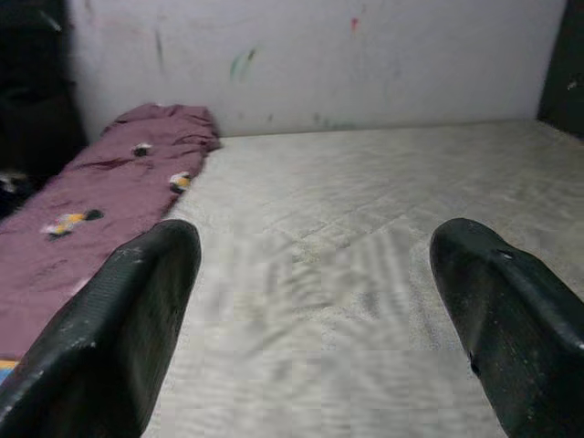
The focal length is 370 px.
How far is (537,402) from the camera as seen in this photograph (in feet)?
0.207

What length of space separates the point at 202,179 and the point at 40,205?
1.400ft

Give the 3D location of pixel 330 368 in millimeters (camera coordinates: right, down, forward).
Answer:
(51, 207, 514)

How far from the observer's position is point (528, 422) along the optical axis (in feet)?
0.215

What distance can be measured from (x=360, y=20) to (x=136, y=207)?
96.6cm

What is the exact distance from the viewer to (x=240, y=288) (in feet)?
2.207

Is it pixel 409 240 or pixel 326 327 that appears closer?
pixel 326 327

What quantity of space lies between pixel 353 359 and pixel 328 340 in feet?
0.165

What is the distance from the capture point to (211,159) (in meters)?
1.261

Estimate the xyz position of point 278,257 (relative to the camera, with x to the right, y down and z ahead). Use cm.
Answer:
(-3.0, 7.9, 74.8)

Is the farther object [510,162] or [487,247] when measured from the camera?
[510,162]

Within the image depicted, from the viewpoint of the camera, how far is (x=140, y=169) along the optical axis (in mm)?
1135

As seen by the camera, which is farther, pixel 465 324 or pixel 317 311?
pixel 317 311

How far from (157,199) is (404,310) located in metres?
0.679

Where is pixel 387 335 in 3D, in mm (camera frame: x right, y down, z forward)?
(140, 176, 558)

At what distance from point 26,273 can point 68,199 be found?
1.054 ft

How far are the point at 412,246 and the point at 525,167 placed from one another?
0.543m

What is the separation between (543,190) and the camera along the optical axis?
3.009 feet

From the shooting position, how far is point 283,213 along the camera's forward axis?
0.899 metres

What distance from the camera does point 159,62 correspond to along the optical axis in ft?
4.447

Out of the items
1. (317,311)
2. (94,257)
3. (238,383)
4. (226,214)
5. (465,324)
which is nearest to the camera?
(465,324)

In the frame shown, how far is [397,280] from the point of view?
66.5 cm

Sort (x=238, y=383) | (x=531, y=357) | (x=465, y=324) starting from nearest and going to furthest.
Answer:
(x=531, y=357)
(x=465, y=324)
(x=238, y=383)
